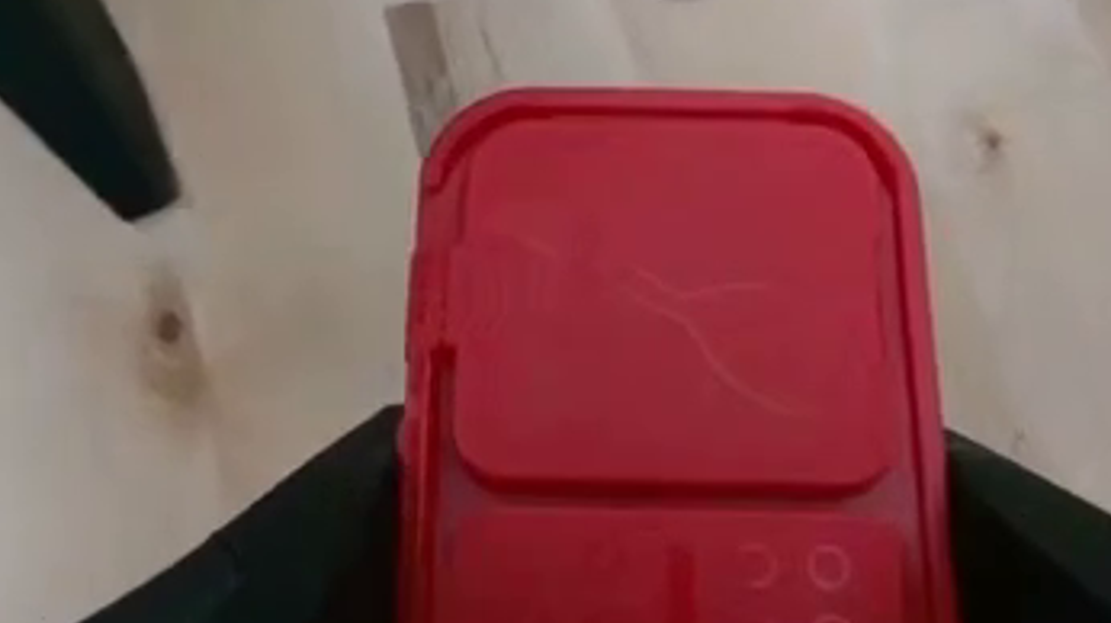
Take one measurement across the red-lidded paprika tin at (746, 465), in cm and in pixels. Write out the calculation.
Real span ≈ 4.5 cm
Edges: (406, 460), (942, 469)
Apparent span = √((942 - 406)² + (469 - 460)²) = 536 px
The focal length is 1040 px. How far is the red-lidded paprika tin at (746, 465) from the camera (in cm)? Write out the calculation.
Distance = focal length · real span / apparent span = 1040 · 4.5 / 536 = 8.7 cm
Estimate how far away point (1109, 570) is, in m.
0.072
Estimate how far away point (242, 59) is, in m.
0.201
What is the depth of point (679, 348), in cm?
8.9
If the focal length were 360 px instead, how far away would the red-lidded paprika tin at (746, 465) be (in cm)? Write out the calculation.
Distance = focal length · real span / apparent span = 360 · 4.5 / 536 = 3.0 cm
